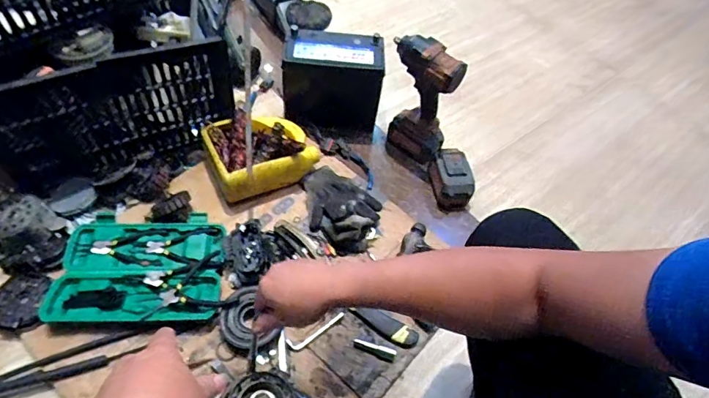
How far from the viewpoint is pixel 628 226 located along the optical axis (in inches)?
49.05

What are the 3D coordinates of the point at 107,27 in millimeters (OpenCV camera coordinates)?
(-494, -343, 890)

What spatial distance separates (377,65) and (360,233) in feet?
1.268

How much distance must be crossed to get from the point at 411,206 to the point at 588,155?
0.655 m

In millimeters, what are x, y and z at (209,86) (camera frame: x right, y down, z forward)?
(-312, -242, 961)

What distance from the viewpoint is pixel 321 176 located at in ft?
3.387

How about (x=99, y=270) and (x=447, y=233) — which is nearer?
(x=99, y=270)

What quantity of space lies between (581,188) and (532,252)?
0.922 meters

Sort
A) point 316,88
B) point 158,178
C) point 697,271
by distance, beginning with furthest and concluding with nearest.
1. point 316,88
2. point 158,178
3. point 697,271

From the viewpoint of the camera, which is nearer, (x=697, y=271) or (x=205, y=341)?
(x=697, y=271)

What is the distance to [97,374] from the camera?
2.459 ft

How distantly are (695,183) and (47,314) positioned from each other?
1653 millimetres

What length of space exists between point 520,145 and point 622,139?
16.28 inches

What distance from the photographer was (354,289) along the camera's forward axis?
493mm

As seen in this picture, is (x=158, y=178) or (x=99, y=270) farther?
(x=158, y=178)

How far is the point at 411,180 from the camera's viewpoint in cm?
111.7

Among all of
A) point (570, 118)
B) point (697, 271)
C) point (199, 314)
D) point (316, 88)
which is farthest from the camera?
point (570, 118)

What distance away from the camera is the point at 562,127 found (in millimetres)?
1390

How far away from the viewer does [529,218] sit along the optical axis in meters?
0.585

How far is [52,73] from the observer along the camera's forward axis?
778mm

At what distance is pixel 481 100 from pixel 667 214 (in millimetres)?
622

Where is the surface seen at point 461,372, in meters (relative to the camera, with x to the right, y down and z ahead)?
(0.193, 0.316, 0.808)

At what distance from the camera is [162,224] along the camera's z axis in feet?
2.969
